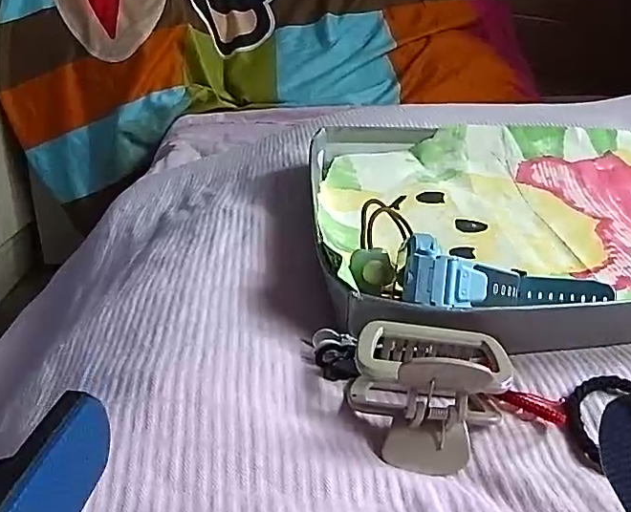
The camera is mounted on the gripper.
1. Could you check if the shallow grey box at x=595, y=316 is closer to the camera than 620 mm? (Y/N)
Y
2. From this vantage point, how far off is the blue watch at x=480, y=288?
257 mm
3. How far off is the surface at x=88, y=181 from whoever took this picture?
1279 mm
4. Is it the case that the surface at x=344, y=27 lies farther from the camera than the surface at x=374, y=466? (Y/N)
Y
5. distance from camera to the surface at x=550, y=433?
220 mm
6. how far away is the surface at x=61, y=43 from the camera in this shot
1188 mm
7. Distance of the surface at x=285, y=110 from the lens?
1229 mm
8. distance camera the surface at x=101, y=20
1181 mm
